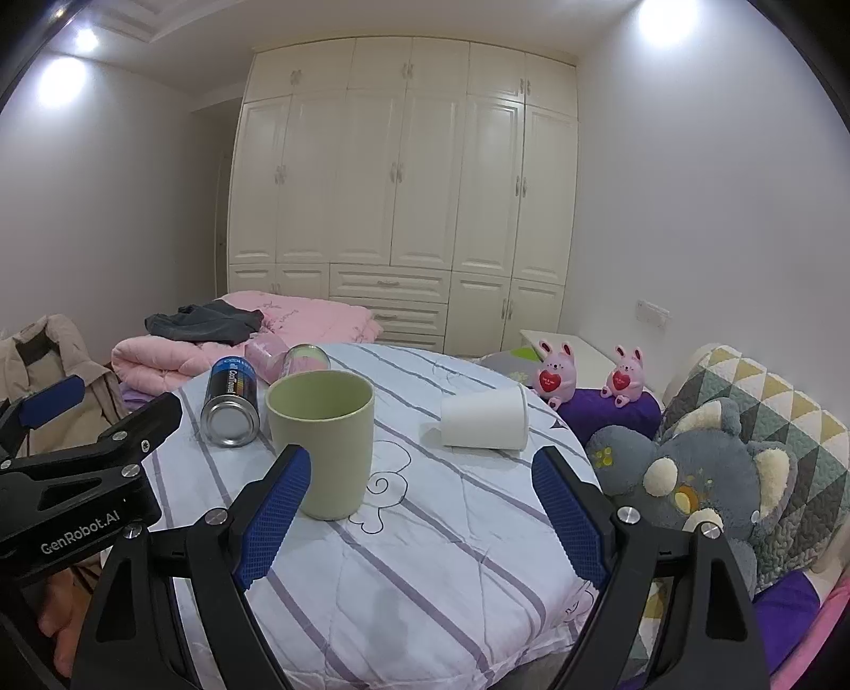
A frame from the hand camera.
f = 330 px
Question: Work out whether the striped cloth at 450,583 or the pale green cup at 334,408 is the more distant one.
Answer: The pale green cup

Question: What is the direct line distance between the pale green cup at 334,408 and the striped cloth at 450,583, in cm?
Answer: 16.0 centimetres

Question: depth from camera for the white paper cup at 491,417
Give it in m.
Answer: 0.310 metres

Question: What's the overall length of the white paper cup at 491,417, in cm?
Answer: 8.5 centimetres

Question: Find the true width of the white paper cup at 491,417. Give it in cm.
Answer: 5.6 centimetres

